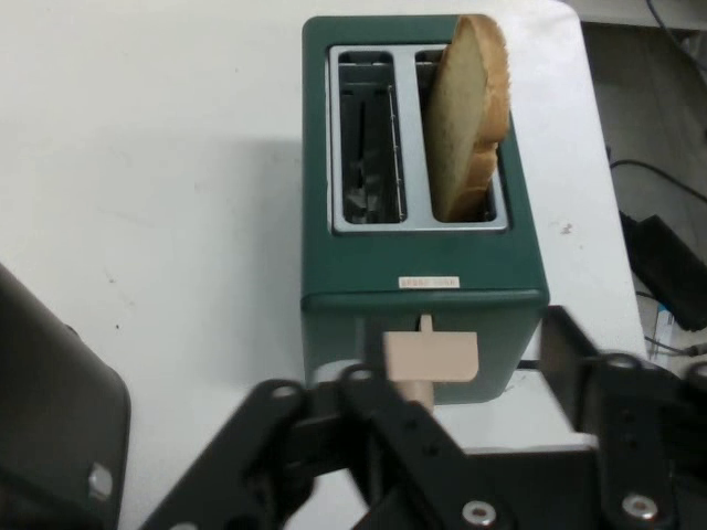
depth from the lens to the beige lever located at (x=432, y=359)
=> 32.1 centimetres
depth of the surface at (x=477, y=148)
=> 35.2 centimetres
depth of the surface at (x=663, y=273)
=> 112.2 centimetres
